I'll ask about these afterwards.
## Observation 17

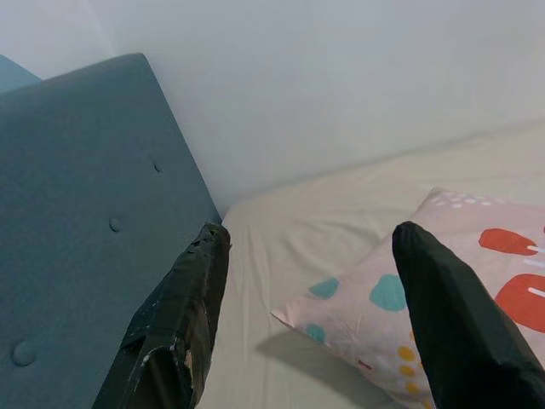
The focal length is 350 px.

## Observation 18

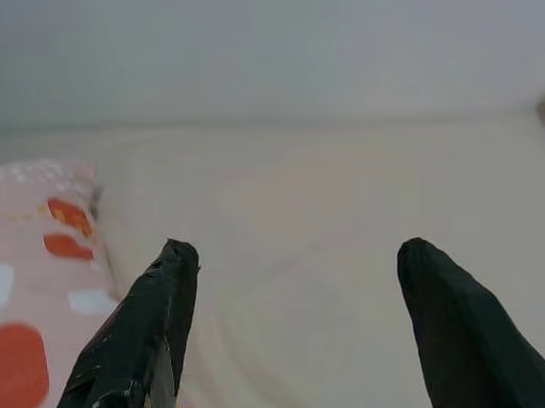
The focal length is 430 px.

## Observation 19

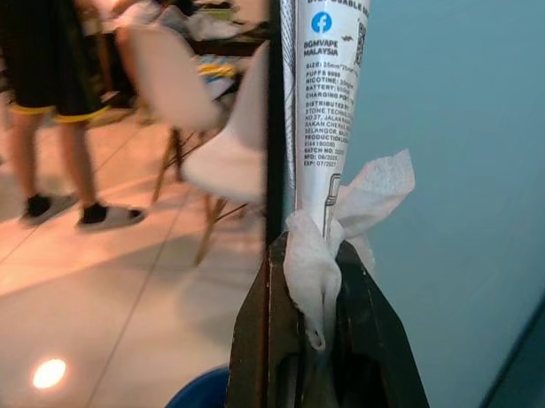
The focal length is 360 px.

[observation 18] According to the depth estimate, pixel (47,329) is 27.1 centimetres from the camera.
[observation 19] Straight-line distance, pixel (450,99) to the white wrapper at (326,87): 36.2 centimetres.
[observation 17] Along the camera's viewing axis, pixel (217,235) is 9.8 centimetres out.
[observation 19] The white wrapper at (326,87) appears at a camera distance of 8.7 centimetres.
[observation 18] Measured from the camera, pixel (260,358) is 41.0 centimetres away.
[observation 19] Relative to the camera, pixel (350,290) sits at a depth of 7.5 centimetres.
